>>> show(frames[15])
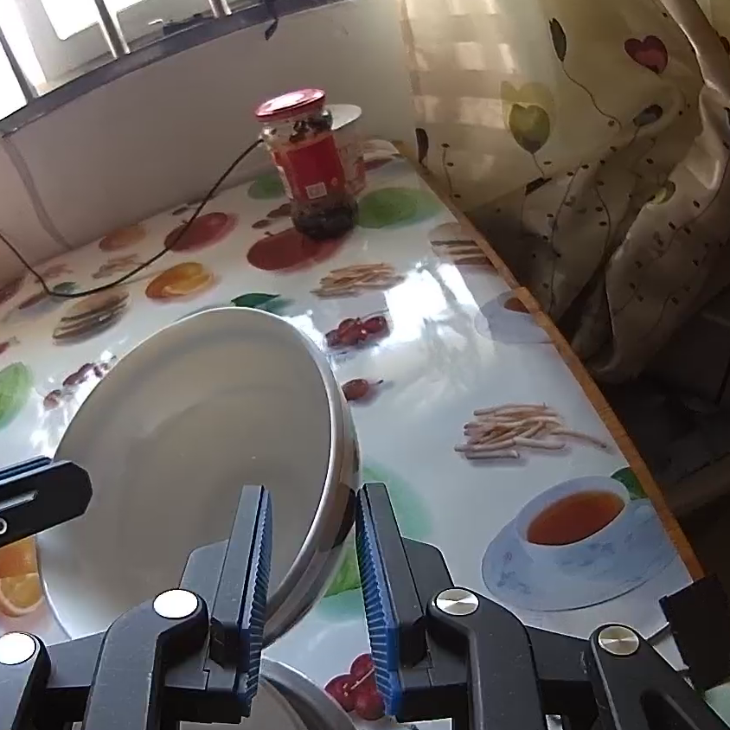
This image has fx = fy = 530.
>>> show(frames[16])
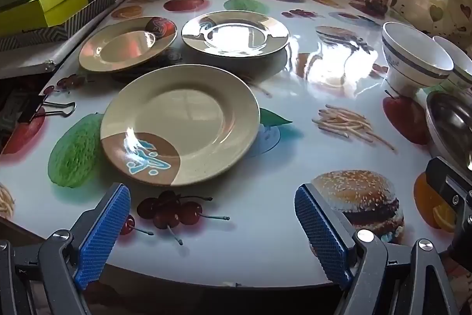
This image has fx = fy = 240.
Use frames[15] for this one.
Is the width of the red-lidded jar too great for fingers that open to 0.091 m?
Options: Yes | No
No

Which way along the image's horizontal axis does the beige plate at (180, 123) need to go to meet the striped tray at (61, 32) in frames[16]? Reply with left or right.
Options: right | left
left

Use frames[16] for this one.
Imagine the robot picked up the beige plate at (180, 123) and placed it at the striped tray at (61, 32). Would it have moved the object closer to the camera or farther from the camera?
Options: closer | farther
farther

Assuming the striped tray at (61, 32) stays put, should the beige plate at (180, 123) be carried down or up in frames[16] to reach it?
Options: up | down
up

